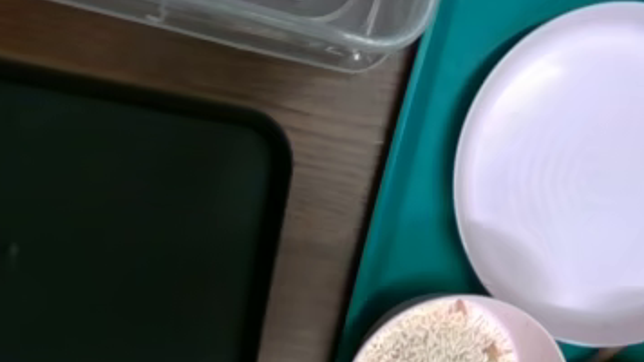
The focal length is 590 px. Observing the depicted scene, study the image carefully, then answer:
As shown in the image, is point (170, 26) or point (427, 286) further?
point (427, 286)

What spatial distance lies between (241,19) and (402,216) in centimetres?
14.8

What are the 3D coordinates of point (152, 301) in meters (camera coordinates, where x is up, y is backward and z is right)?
(-0.064, -0.314, -0.088)

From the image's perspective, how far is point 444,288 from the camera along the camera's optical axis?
32.5 cm

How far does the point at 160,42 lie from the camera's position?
1.004ft

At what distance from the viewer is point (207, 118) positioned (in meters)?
0.307

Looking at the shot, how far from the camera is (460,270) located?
0.325 m

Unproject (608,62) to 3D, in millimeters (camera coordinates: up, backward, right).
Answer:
(65, -315, 158)

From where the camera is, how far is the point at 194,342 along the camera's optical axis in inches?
12.50

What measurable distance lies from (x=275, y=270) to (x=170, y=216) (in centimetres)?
6.2

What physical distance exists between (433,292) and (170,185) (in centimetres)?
15.3

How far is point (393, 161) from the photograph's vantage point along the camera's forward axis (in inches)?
12.07

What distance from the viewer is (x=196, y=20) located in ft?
0.982

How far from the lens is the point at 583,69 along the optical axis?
314mm

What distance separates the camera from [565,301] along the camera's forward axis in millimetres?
323

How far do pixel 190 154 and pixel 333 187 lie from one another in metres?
0.076

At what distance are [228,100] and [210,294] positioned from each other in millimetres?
102

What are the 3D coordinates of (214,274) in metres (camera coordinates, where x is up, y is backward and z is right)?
(-0.050, -0.315, -0.056)

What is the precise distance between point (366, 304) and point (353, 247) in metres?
0.033
